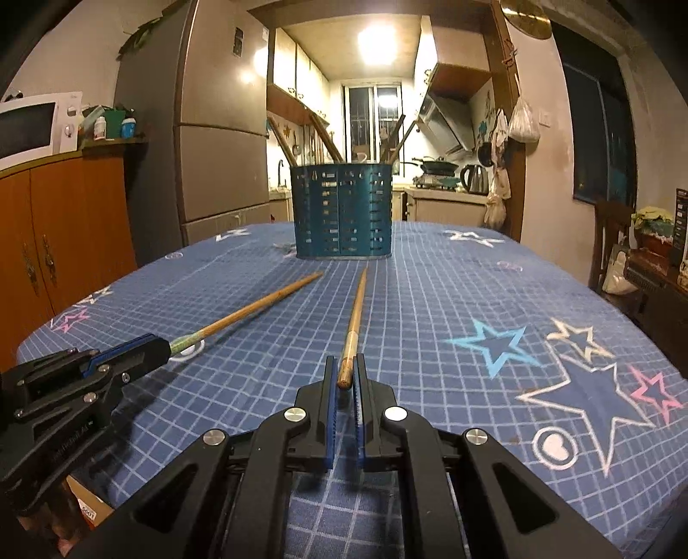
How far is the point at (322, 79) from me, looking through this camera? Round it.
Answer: 2.42m.
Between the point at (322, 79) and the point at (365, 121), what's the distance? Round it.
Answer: 0.84m.
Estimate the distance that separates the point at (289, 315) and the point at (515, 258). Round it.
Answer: 0.39m.
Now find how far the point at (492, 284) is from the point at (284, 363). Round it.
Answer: 0.25m.
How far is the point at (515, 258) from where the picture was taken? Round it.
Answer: 0.39m.
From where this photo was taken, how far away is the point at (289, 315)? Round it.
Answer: 0.23m.
